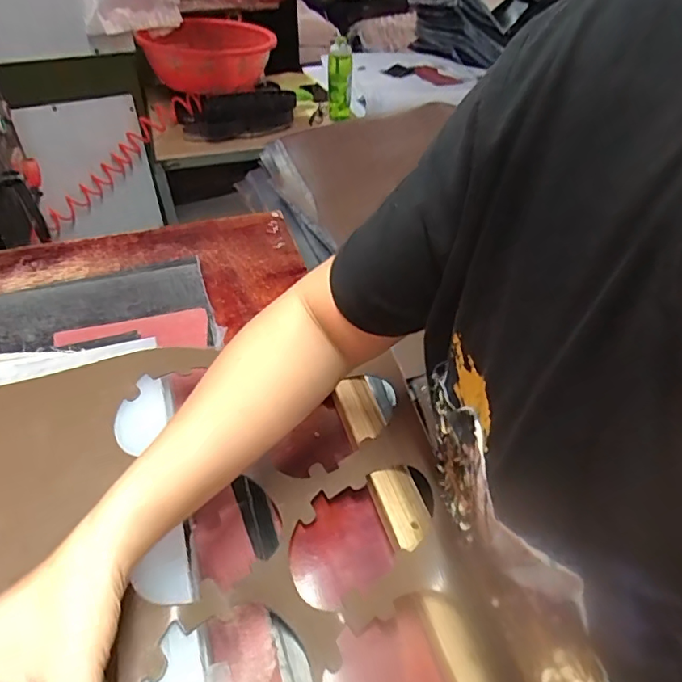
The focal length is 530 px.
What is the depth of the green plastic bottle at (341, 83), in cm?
163.9
